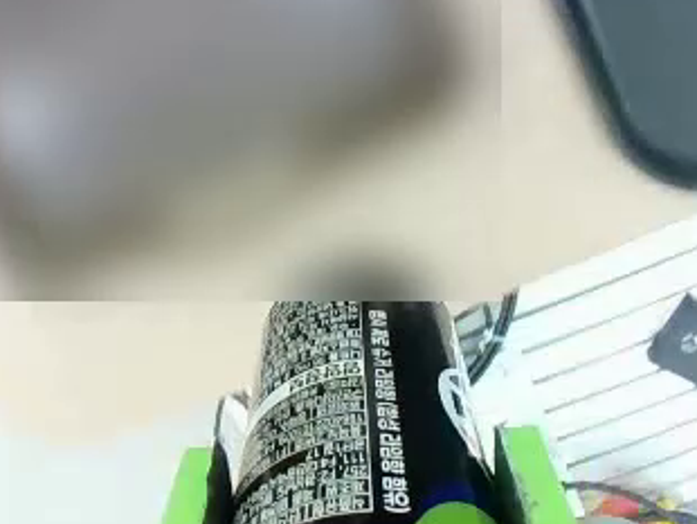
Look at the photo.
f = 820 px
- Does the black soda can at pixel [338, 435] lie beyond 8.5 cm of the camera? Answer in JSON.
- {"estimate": true}
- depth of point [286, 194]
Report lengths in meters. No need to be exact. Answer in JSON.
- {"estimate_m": 0.42}
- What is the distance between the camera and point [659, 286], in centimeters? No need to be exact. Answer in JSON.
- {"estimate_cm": 59}
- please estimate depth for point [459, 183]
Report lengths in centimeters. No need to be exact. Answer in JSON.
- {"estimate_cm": 41}
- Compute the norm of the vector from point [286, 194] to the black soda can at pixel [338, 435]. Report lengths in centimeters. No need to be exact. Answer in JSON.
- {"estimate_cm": 30}
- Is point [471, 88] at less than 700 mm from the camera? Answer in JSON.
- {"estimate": true}
